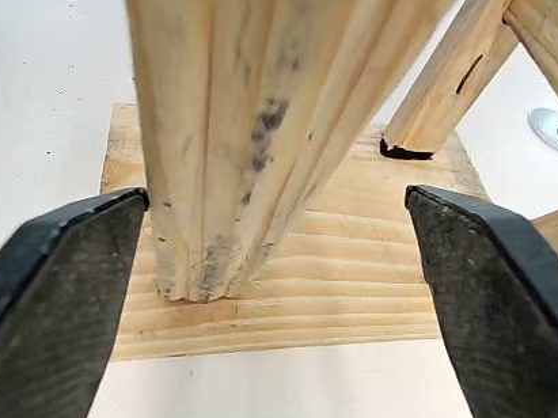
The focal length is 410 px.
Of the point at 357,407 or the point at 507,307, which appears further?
the point at 357,407

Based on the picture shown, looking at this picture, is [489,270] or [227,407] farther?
[227,407]

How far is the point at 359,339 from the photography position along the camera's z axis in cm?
21.0

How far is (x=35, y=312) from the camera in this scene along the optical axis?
5.9cm

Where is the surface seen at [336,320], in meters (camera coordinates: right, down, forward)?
(0.029, 0.056, 0.211)

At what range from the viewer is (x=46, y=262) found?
6.1cm

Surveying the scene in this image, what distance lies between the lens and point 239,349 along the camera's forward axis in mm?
195

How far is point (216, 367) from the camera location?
0.191 metres

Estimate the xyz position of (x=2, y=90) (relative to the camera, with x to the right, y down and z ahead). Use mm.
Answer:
(-178, -76, 258)

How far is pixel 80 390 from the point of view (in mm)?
74

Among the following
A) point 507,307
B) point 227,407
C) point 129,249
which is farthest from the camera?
point 227,407

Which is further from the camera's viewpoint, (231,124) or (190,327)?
(190,327)

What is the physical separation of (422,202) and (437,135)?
0.654 ft

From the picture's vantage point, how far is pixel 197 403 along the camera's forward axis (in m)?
0.181

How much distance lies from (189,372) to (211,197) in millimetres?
123

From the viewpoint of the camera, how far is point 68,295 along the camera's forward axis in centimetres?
6.7

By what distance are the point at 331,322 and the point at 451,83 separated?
0.153 metres

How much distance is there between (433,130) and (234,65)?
234 millimetres

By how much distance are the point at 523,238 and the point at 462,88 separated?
8.10 inches

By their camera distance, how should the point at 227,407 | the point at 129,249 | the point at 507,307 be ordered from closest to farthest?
the point at 507,307
the point at 129,249
the point at 227,407

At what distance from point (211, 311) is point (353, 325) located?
72 mm

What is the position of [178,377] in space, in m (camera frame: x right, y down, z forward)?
(-0.044, 0.074, 0.185)

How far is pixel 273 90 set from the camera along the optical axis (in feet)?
0.216
